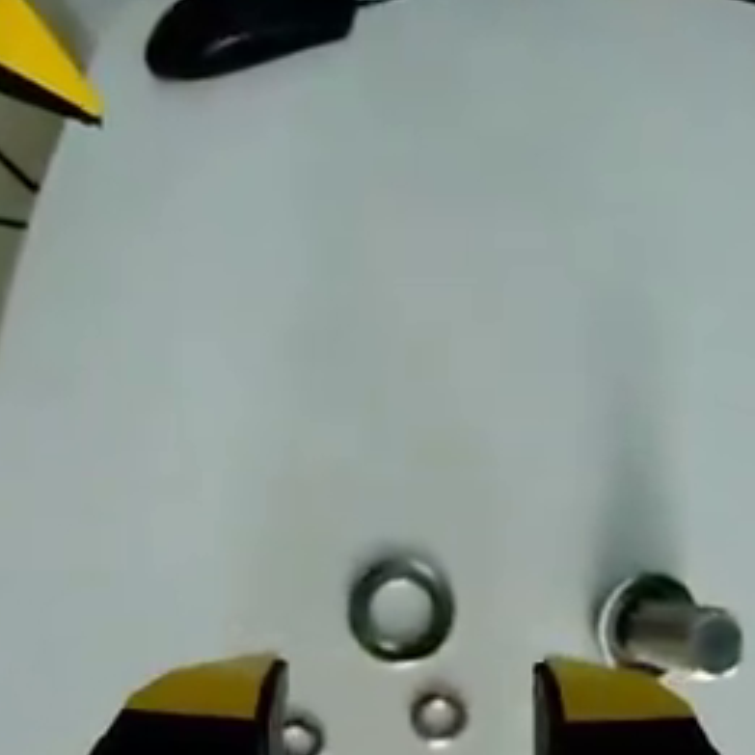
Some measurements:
**With respect to the large washer at x=400, y=608, is the bolt at x=672, y=626 on the right or the left as seen in the photo?**
right

**Looking at the gripper camera image, is the large washer at x=400, y=608 narrower than 0.06m?**
yes

